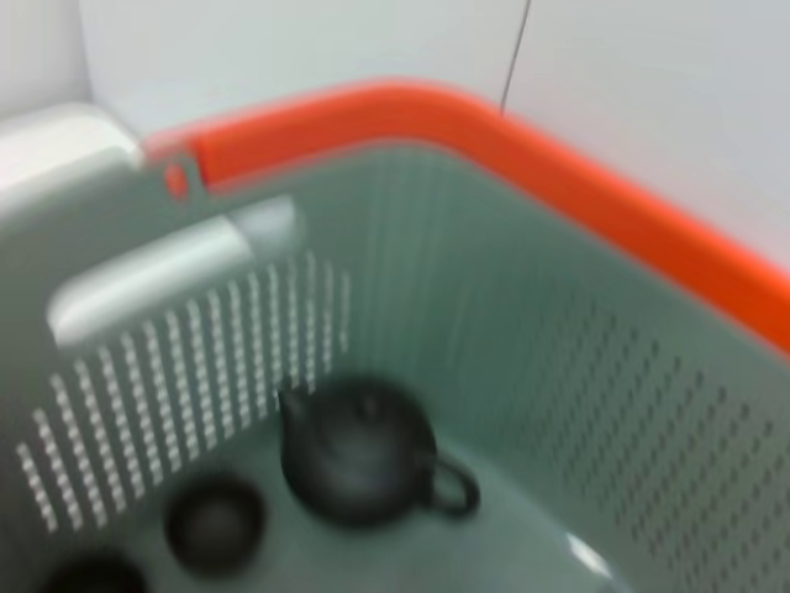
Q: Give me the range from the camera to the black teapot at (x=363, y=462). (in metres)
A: Looks like 0.367 metres.
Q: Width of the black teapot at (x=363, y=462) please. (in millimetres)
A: 80 millimetres wide.
